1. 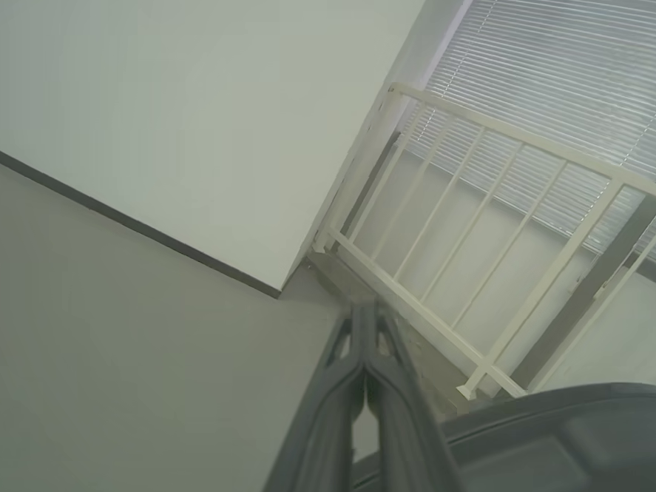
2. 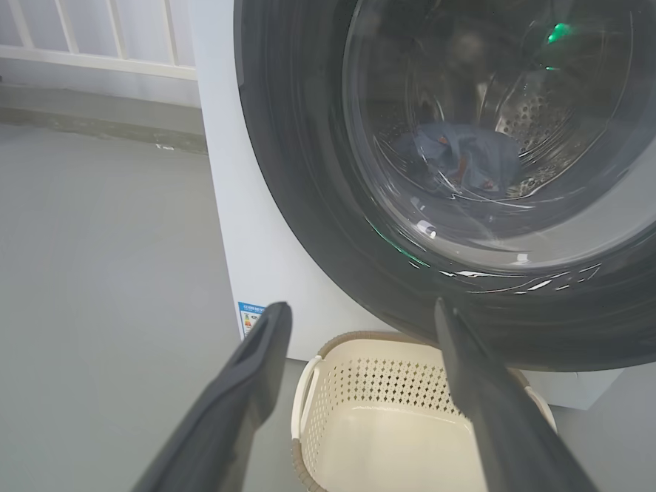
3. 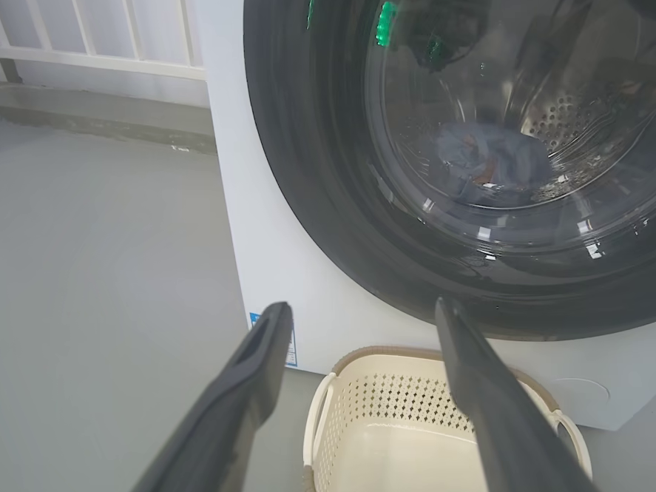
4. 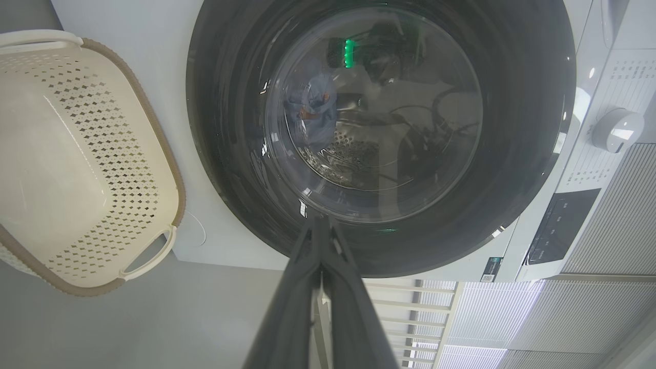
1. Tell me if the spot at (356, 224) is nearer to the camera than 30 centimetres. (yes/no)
No.
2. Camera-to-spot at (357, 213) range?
About 39.9 centimetres.
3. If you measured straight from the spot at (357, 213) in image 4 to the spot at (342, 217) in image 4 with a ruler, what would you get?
Estimated: 2.5 centimetres.
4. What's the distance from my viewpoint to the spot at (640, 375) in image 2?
56.6 centimetres, roughly.
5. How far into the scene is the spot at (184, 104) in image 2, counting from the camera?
Close to 115.5 centimetres.
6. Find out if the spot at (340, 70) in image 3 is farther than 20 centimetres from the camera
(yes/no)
Yes.
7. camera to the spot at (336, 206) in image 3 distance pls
Estimated at 35.0 centimetres.
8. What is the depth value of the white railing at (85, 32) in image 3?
It's roughly 103.9 centimetres from the lens.
